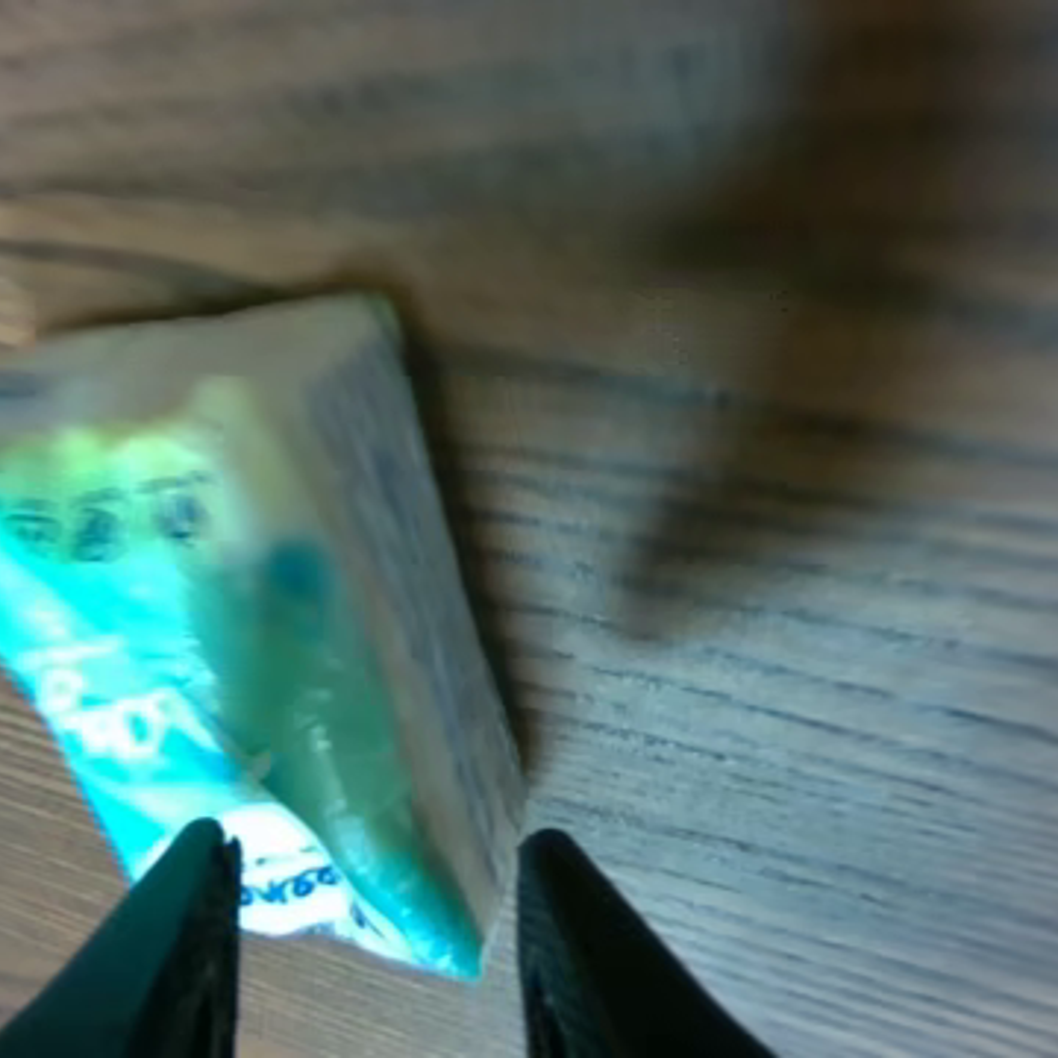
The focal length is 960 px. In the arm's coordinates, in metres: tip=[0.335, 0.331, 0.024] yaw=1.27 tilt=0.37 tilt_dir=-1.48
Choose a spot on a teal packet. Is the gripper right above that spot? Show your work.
Teal packet: at (160, 495)
Spot straight below the gripper: (414, 844)
Offset right in the picture ≈ -0.022 m
Offset up in the picture ≈ 0.038 m
Picture right, in the arm's axes = (cos(yaw), sin(yaw)) = (cos(1.27), sin(1.27)) = (0.296, 0.955)
Picture up, in the arm's axes = (-sin(yaw), cos(yaw)) = (-0.955, 0.296)
Move = offset right × picture right + offset up × picture up = -0.022 × (0.296, 0.955) + 0.038 × (-0.955, 0.296) = (-0.043, -0.010) m
Target = tip + move = (0.335, 0.331) + (-0.043, -0.010) = (0.292, 0.321) m
Length of the move = √((-0.043)² + (-0.010)²) = 0.044 m
Lined up (within 0.02 m)? 0.044 ≥ 0.02, so no
